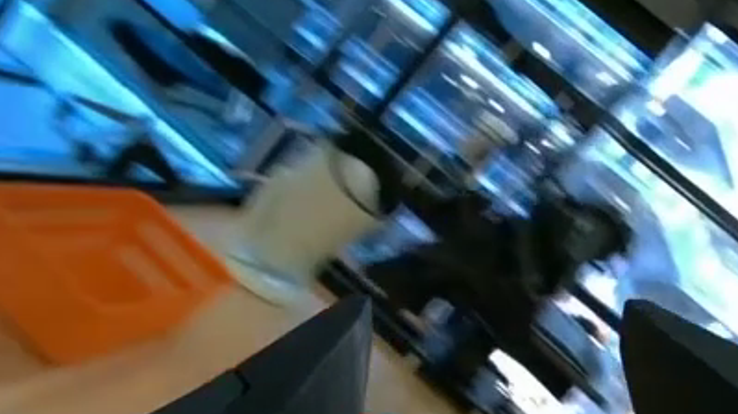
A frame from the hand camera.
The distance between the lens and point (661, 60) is 3.1 m.
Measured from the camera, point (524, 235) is 0.6 m away.
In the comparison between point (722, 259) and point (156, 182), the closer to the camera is point (156, 182).
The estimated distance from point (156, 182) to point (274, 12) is 3.3 m.
